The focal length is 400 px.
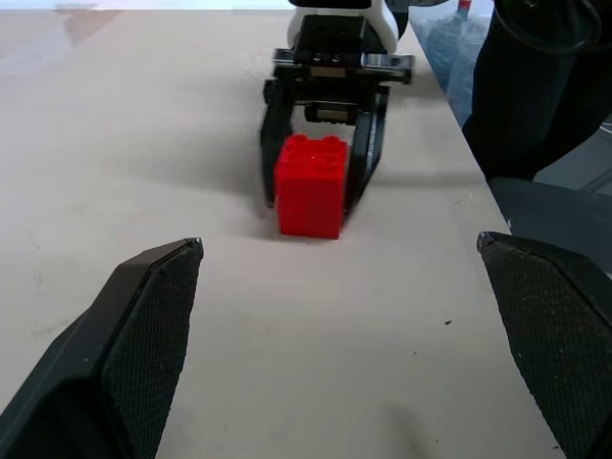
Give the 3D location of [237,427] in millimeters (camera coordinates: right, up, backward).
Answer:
(-23, -66, -132)

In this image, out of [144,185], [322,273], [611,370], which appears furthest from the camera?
[144,185]

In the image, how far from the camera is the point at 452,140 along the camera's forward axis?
0.891 ft

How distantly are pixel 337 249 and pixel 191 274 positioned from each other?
4.32 inches

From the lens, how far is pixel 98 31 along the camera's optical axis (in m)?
0.46

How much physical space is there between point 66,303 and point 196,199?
3.25 inches

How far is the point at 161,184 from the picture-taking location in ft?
0.77

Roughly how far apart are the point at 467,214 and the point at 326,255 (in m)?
0.08

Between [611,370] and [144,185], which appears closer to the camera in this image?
[611,370]

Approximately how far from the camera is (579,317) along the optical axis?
0.218ft

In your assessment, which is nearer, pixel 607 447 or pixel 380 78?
pixel 607 447

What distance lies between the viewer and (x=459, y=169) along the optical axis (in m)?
0.24

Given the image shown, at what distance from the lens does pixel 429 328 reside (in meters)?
0.16

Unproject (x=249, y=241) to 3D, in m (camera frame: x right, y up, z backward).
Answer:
(-0.028, -0.006, -0.200)

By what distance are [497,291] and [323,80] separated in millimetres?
160

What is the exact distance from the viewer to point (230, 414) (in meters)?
0.14

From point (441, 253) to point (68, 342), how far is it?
0.17 meters

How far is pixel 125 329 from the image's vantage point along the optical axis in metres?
0.06

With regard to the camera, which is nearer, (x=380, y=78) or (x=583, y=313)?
(x=583, y=313)

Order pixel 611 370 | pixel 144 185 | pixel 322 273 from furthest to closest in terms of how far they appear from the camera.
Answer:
1. pixel 144 185
2. pixel 322 273
3. pixel 611 370

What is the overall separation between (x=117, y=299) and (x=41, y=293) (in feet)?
0.47

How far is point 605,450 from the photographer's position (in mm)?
61

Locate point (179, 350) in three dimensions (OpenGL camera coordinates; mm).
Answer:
(-26, -25, -83)
